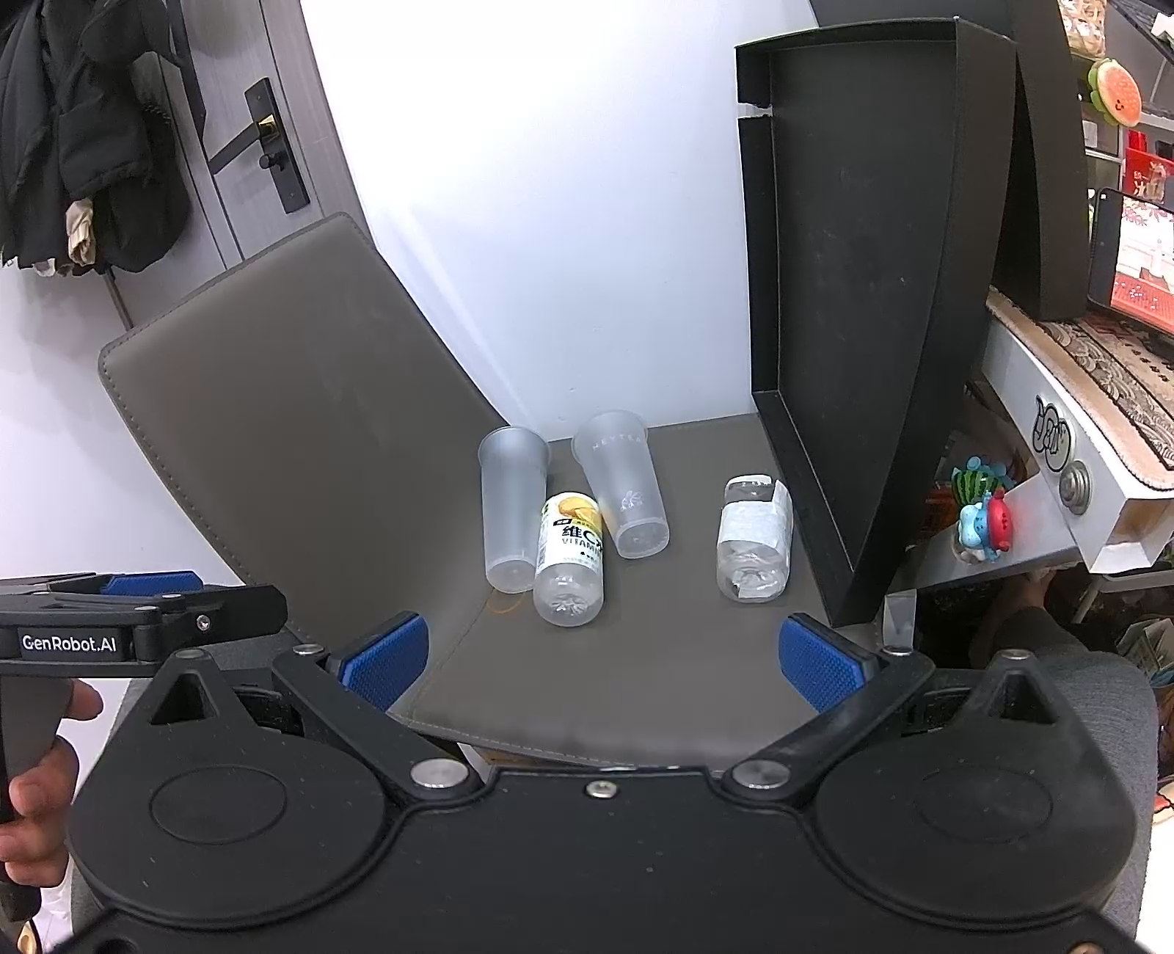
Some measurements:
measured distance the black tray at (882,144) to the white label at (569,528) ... 40.4cm.
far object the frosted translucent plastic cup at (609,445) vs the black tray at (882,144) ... The frosted translucent plastic cup.
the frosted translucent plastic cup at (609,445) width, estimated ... 6.7cm.
